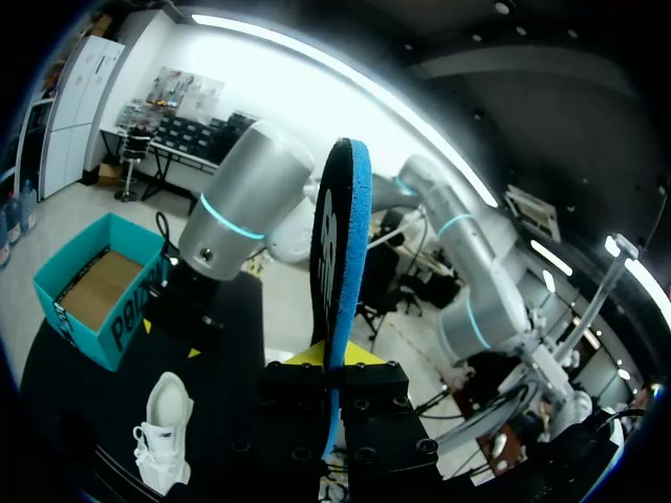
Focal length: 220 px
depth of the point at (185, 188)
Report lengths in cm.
248.1 cm
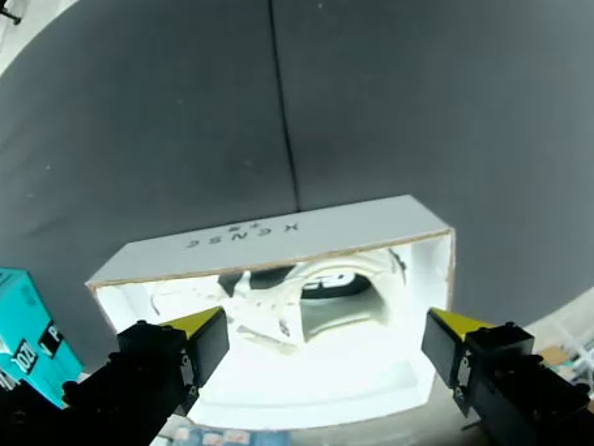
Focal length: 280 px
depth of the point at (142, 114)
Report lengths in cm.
26.7 cm
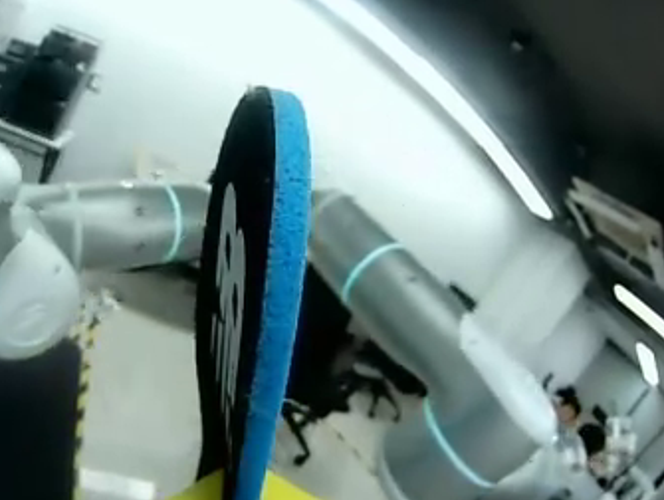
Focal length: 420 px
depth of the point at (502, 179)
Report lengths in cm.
415.3 cm
